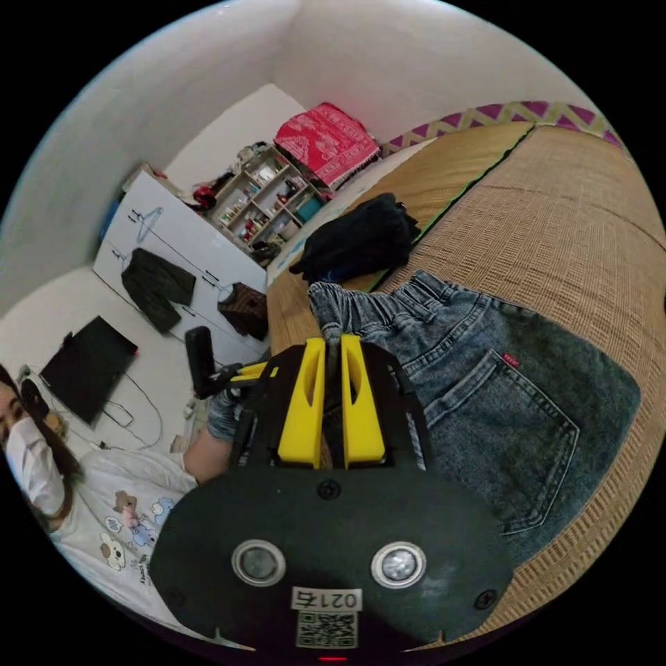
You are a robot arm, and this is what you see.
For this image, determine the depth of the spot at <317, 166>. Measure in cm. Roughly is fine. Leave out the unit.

181

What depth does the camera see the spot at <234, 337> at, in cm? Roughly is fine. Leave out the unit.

235

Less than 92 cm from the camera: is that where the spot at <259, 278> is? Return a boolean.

False

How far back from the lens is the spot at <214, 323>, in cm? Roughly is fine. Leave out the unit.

217

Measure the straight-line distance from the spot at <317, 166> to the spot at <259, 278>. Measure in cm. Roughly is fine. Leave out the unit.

158

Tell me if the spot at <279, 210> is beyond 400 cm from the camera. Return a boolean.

False

